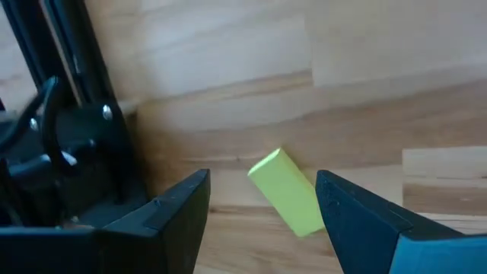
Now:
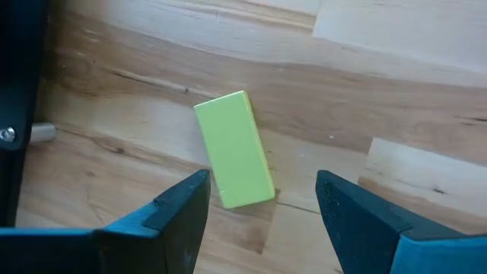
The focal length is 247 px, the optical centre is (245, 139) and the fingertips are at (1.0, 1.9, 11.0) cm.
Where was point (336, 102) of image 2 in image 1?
[357, 131]
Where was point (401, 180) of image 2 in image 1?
[444, 176]
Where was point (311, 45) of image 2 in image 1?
[317, 94]
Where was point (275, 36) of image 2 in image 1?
[286, 97]
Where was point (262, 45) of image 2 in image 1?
[278, 108]
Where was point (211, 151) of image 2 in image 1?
[269, 197]
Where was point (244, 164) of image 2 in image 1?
[300, 202]
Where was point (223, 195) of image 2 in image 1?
[293, 228]
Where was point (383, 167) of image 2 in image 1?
[423, 170]
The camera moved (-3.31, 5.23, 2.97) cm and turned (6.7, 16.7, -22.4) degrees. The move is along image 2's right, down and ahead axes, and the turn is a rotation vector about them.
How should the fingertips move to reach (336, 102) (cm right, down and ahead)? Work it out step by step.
Match in image 1: (357, 131)
Lens distortion: small
Without the rotation = (357, 131) rotated by (-6.7, -16.7, 22.4) degrees = (270, 186)
Parallax in y = 186 - 102 = 84 px
Pixels from centre = 186 - 139 = 47 px
Depth = (focal length * move down - pixels from centre * move ahead) / parallax = (247 * 5.23 - 47 * 2.97) / 84 = (1291.81 - 139.59) / 84 = 1152.22 / 84 = 13.7 cm
Right of the camera = (x - centre x) * depth / focal length = (336 - 245) * 13.7 / 247 = 5.0 cm
Down from the camera = (y - centre y) * depth / focal length = (102 - 139) * 13.7 / 247 = -2.1 cm
From the fingertips = (right, down, depth) - fingertips = (5.0, -2.1, 13.7) - (1.0, 1.9, 11.0) = (4.0, -4.0, 2.7) cm
Between the fingers? no
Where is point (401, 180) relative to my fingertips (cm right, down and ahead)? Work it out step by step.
Match in image 1: (444, 176)
Lens distortion: small
Without the rotation = (444, 176) rotated by (-6.7, -16.7, 22.4) degrees = (323, 250)
Parallax in x = 323 - 401 = -78 px
Pixels from centre = 323 - 245 = 78 px
Depth = (focal length * move right - pixels from centre * move ahead) / parallax = (247 * (-3.31) - 78 * 2.97) / (-78) = (-817.57 - 231.66) / (-78) = -1049.23 / (-78) = 13.5 cm
Right of the camera = (x - centre x) * depth / focal length = (401 - 245) * 13.5 / 247 = 8.5 cm
Down from the camera = (y - centre y) * depth / focal length = (180 - 139) * 13.5 / 247 = 2.2 cm
From the fingertips = (right, down, depth) - fingertips = (8.5, 2.2, 13.5) - (1.0, 1.9, 11.0) = (7.5, 0.3, 2.5) cm
Between the fingers? no
